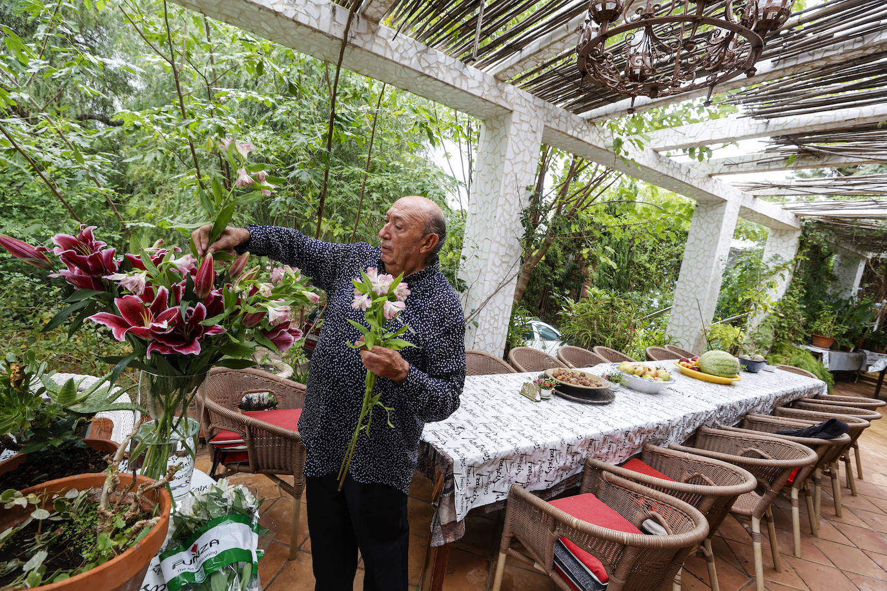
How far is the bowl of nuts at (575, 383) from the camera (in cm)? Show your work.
Edges: (548, 377), (612, 391)
True size ~ 39.3 cm
Apparent size = sqrt((612 - 548)**2 + (391 - 377)**2) = 66 px
Focal length ~ 410 px
Depth = focal length * true size / apparent size = 410 * 39.3 / 66 = 244.1 cm
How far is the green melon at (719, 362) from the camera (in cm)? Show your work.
Edges: (698, 359), (740, 368)
True size ~ 35.0 cm
Apparent size = sqrt((740 - 698)**2 + (368 - 359)**2) = 43 px
Depth = focal length * true size / apparent size = 410 * 35.0 / 43 = 333.7 cm
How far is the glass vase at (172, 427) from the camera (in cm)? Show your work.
Edges: (193, 374), (175, 499)
True size ~ 23.8 cm
Apparent size = sqrt((193 - 175)**2 + (499 - 374)**2) = 126 px
Depth = focal length * true size / apparent size = 410 * 23.8 / 126 = 77.4 cm
